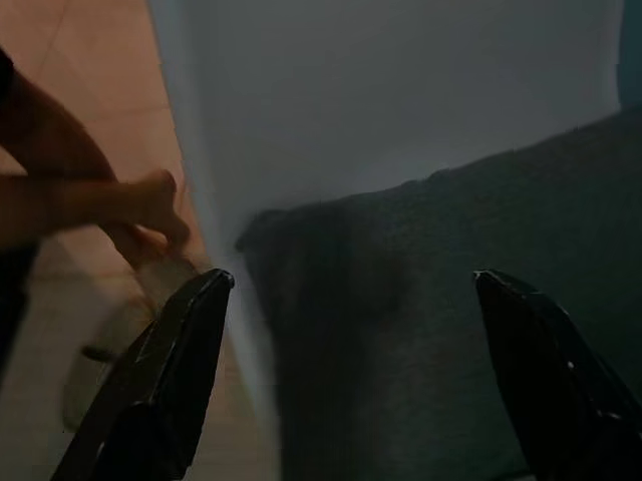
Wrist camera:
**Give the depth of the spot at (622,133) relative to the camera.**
14.2 in

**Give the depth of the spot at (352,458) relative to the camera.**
10.9 in

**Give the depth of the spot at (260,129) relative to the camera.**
11.7 in

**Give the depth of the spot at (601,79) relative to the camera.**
14.9 in

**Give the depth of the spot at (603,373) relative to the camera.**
2.8 in

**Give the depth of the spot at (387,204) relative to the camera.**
13.5 in

